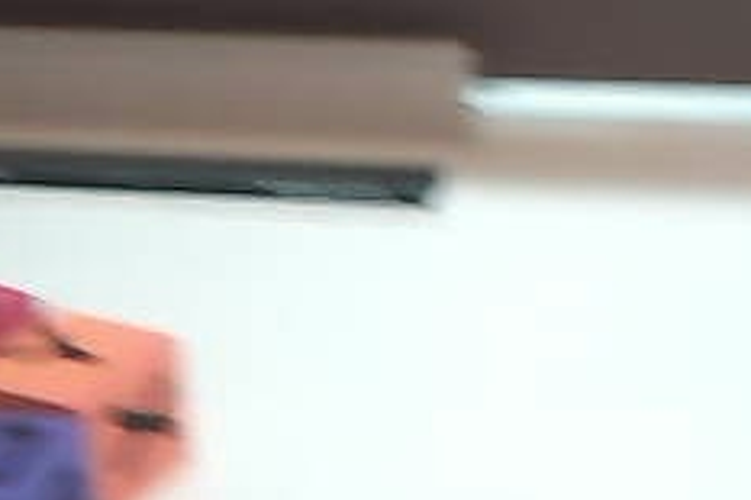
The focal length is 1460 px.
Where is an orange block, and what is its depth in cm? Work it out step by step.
Position in the image: (114, 375)
Endpoints: (7, 333), (182, 460)
Span in the image = √((182 − 7)² + (460 − 333)²) = 216 px
Actual span ≈ 7.1 cm
Depth = focal length × actual span ÷ span in the image = 1460 × 7.1 ÷ 216 = 48.0 cm
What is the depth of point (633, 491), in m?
0.48
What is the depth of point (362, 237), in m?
0.68
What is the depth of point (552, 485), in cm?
48.8
